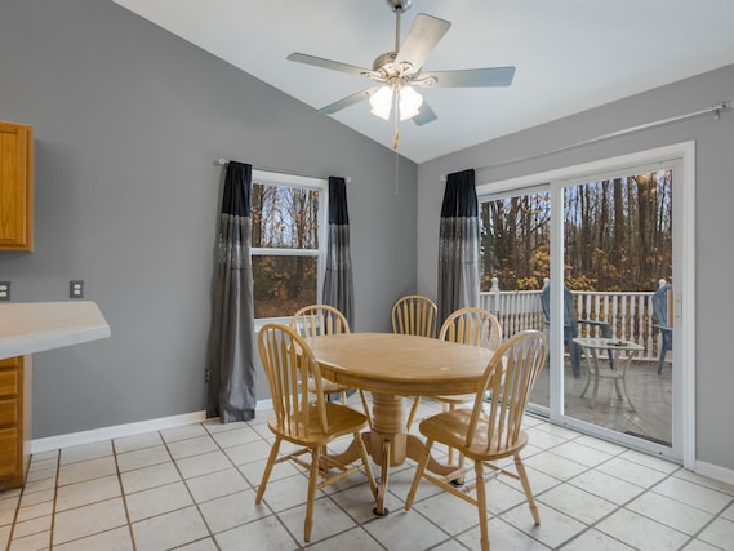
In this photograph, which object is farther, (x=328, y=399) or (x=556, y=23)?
(x=328, y=399)

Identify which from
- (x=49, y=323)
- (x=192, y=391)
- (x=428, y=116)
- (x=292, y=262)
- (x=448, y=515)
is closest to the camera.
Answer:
(x=49, y=323)

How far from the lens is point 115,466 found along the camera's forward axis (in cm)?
260

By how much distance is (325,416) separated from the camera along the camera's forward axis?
6.59 feet

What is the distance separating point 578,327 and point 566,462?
1.09m

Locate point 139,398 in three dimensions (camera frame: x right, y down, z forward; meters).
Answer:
(-1.74, 0.94, 3.15)

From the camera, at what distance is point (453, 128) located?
382 centimetres

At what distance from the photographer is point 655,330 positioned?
9.67ft

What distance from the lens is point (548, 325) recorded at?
3.53m

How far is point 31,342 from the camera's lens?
0.70m

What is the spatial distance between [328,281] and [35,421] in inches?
94.5

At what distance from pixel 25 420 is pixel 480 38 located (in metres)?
3.60

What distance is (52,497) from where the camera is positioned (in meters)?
2.22

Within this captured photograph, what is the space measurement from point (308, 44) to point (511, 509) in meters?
3.27

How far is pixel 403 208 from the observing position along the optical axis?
15.1ft

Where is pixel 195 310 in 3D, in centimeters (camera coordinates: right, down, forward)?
(-141, 28, 338)

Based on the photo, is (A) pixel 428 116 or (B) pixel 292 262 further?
(B) pixel 292 262

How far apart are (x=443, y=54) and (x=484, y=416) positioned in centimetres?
238

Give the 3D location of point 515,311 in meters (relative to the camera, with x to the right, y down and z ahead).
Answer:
(1.37, 0.33, 3.89)

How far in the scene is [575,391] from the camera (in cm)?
342

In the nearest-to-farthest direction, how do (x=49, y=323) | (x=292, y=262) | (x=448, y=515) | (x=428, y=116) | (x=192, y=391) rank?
(x=49, y=323) → (x=448, y=515) → (x=428, y=116) → (x=192, y=391) → (x=292, y=262)

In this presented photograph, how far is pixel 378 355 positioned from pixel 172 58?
2.84 m

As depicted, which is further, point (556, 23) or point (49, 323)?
point (556, 23)
